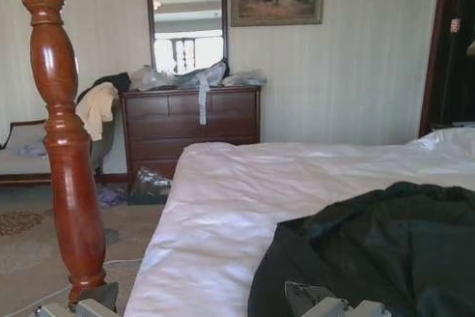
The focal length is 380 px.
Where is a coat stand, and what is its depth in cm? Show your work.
Pixel: (64, 139)
Edge pixels: (45, 137), (85, 131)
Apparent span = sqrt((85 - 45)^2 + (137 - 131)^2) = 40 px
Actual span ≈ 7.4 cm
Distance from the camera = focal length * actual span / apparent span = 380 * 7.4 / 40 = 70.3 cm
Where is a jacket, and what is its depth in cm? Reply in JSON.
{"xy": [393, 266], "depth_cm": 45.7}
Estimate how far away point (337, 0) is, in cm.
335.7
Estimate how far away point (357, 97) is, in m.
3.590
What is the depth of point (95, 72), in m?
3.630
